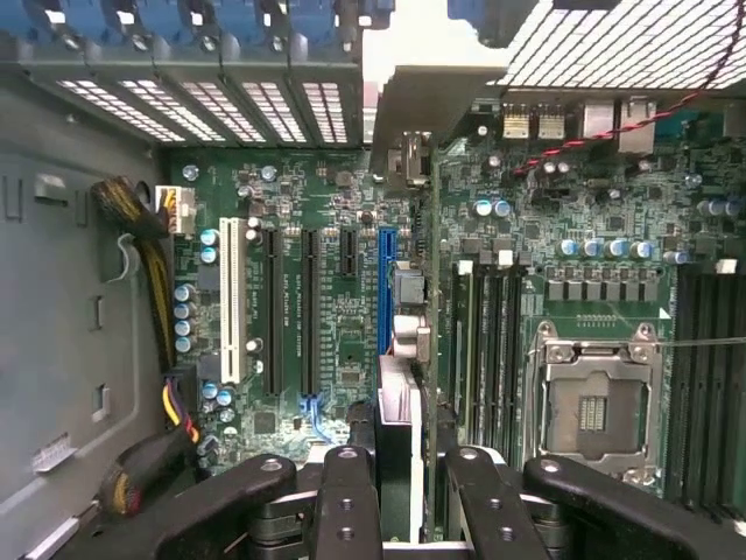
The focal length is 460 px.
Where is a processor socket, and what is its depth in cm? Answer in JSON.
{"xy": [596, 403], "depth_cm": 25.1}
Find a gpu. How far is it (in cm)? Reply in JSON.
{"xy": [398, 433], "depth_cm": 12.0}
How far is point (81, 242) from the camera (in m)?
0.179
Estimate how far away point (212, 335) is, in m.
0.247
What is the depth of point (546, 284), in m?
0.246
